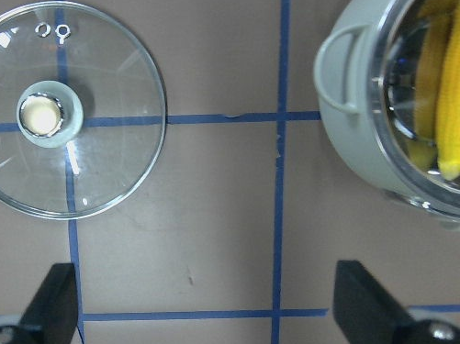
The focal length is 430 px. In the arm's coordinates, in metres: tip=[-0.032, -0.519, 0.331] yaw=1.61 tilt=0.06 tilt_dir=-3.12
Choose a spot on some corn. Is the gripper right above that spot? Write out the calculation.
Corn: pixel (444, 116)
Going straight down, the gripper lands at: (190, 162)
Gap right in the image ~ 0.232 m
Gap up in the image ~ 0.050 m
Image right, in the arm's axes = (cos(yaw), sin(yaw)) = (cos(1.61), sin(1.61)) = (-0.039, 0.999)
Image up, in the arm's axes = (-sin(yaw), cos(yaw)) = (-0.999, -0.039)
Move = gap right * image right + gap up * image up = 0.232 * (-0.039, 0.999) + 0.050 * (-0.999, -0.039) = (-0.059, 0.230) m
New position = tip + move = (-0.032, -0.519) + (-0.059, 0.230) = (-0.091, -0.289) m
Distance to move = sqrt((-0.059)**2 + 0.230**2) = 0.237 m
Lined up (within 0.02 m)? 0.237 >= 0.02, so no
